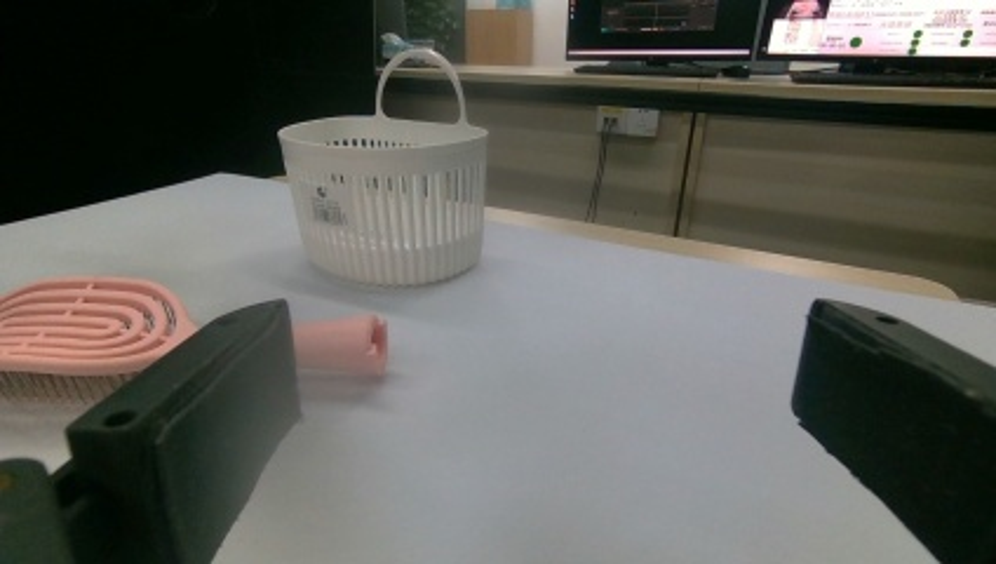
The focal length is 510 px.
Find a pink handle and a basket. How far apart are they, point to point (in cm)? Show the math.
Pink handle: pixel (341, 346), depth ~ 24.5 cm
Basket: pixel (386, 175), depth ~ 32.4 cm
Difference in the image plane ~ 9.9 cm
Depth difference = 32.4 - 24.5 = 7.9 cm
Total distance = sqrt(difference in the image plane**2 + depth difference**2) = sqrt(9.9**2 + 7.9**2) = 12.7 cm
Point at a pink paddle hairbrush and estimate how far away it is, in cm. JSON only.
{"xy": [88, 325], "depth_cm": 25.2}
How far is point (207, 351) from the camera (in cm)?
6.7
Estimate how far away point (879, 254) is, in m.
1.333
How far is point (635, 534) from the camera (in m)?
0.184
